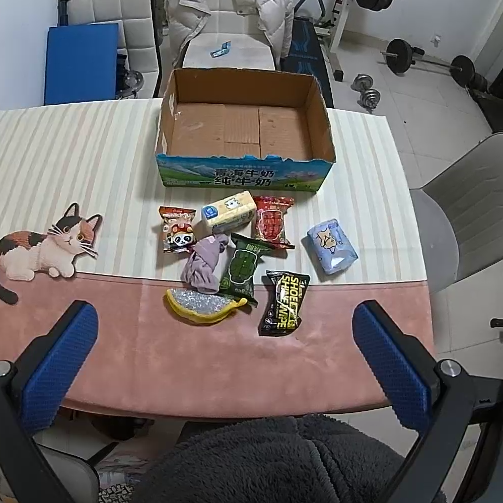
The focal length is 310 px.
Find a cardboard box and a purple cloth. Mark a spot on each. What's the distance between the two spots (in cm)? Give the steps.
Cardboard box: at (232, 127), depth ~ 69.5 cm
Purple cloth: at (198, 273), depth ~ 51.0 cm
Gap in the image plane ~ 30.2 cm
Depth gap = 69.5 - 51.0 = 18.5 cm
Distance = sqrt(gap in the image plane**2 + depth gap**2) = sqrt(30.2**2 + 18.5**2) = 35.4 cm
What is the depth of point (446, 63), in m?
2.092
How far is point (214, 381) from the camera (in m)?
0.466
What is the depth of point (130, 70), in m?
1.211
